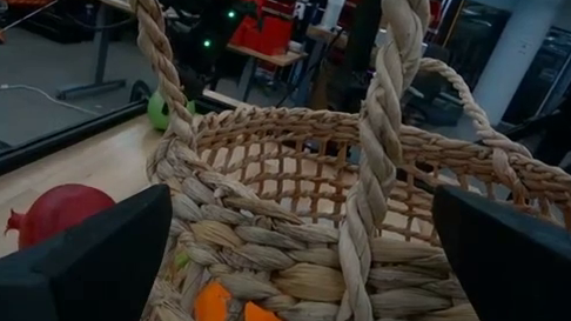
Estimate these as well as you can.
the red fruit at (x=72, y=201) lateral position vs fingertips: left: 7 in
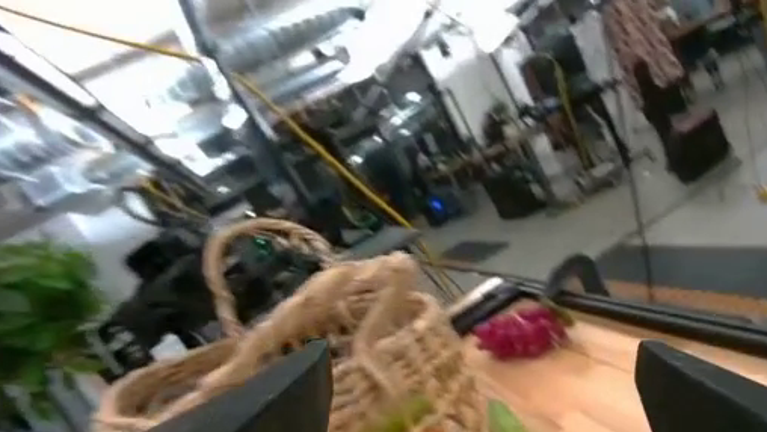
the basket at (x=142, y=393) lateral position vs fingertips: left: 10 in
